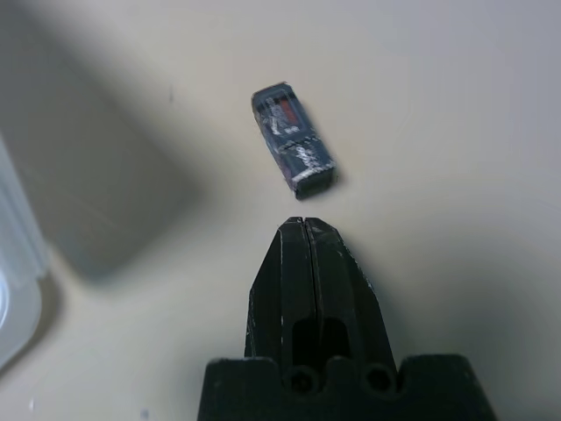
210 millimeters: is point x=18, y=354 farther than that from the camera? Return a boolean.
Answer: False
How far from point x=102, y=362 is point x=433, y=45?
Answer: 178 millimeters.
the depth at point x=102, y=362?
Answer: 113 millimeters.
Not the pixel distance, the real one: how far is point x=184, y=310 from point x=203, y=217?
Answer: 33 millimeters.
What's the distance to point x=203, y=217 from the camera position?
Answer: 128 millimeters.
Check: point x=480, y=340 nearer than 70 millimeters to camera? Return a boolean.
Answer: False
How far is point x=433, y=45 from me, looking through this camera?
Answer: 148 millimeters.
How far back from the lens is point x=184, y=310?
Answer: 117 millimeters.
